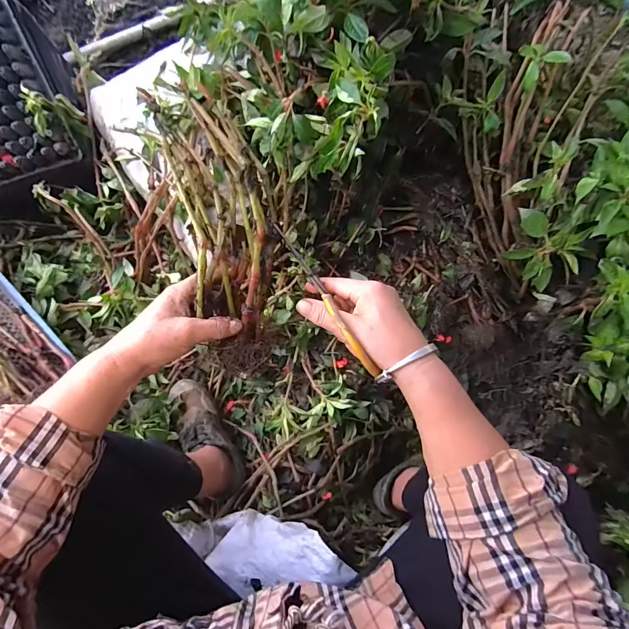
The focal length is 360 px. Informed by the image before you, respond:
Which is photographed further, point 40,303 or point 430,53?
point 40,303

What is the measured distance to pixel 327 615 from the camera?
0.217 metres

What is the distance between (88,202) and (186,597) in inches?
27.26

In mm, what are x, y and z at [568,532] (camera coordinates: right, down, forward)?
(186, 161, 271)

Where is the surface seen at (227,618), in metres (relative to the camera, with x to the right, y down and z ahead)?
(-0.063, 0.220, 0.254)

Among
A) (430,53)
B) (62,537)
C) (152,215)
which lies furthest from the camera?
(152,215)

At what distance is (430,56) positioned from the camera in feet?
1.830

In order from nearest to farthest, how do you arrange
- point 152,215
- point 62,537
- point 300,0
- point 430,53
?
point 62,537
point 300,0
point 430,53
point 152,215

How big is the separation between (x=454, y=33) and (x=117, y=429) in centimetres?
80.2

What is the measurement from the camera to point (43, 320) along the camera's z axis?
0.657m

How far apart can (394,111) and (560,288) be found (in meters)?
0.379

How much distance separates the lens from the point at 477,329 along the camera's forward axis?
2.604 ft

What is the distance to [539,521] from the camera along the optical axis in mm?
269

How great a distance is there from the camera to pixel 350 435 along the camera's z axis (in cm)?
70.5

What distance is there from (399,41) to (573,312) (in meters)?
0.470

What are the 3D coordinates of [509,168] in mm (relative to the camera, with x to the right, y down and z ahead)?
(321, -240, 625)

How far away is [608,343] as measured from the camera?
49.1cm

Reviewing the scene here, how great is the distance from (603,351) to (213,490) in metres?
0.612

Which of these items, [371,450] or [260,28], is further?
[371,450]

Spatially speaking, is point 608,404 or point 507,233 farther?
point 507,233

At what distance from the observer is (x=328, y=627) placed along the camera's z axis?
0.209 meters

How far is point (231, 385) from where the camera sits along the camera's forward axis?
776 millimetres

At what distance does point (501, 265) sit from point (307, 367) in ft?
1.480
